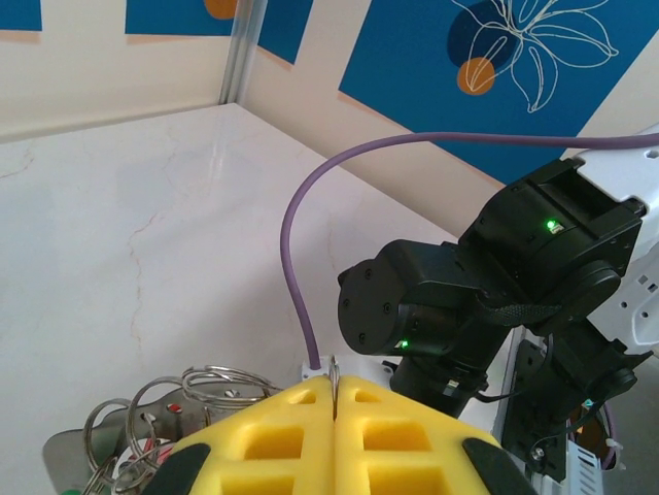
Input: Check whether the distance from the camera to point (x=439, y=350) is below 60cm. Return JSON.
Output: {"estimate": true}
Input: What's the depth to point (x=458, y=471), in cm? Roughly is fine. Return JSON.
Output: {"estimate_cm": 6}
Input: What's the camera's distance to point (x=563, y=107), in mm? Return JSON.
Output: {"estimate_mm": 640}
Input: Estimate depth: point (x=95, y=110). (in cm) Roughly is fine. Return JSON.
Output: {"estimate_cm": 67}
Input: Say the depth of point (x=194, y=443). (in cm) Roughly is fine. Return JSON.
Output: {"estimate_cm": 7}
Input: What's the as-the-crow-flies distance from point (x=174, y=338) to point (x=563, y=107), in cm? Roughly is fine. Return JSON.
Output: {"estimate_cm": 66}
